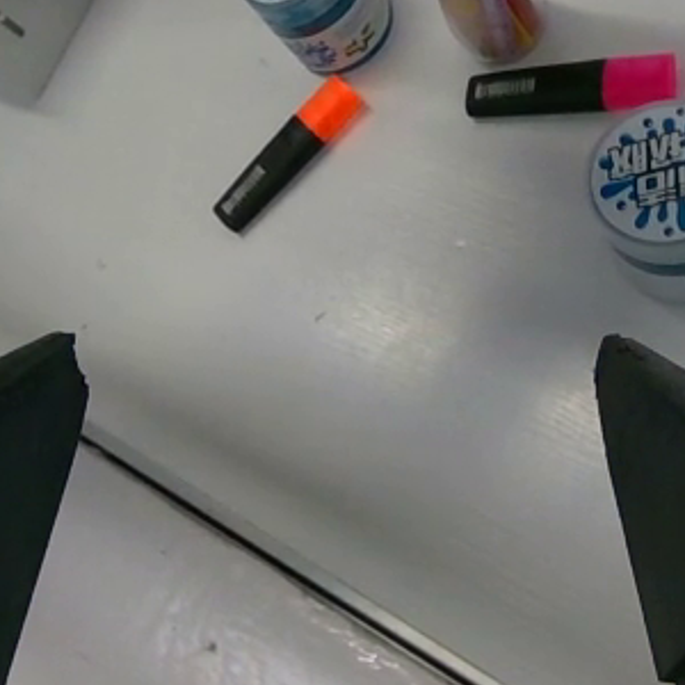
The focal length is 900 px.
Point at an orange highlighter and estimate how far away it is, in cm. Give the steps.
Pixel: (329, 110)
Edges: (221, 218), (351, 89)
Size in the image = sqrt((351 - 221)^2 + (218 - 89)^2) = 183 px
Real size: about 10.3 cm
Distance = focal length * real size / size in the image = 900 * 10.3 / 183 = 50.7 cm
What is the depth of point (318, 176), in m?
0.505
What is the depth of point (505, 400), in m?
0.411
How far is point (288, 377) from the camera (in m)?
0.466
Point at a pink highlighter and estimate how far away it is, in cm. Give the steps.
Pixel: (622, 81)
Edges: (468, 97), (679, 78)
Size in the image = sqrt((679 - 468)^2 + (97 - 78)^2) = 212 px
Real size: about 10.5 cm
Distance = focal length * real size / size in the image = 900 * 10.5 / 212 = 44.6 cm
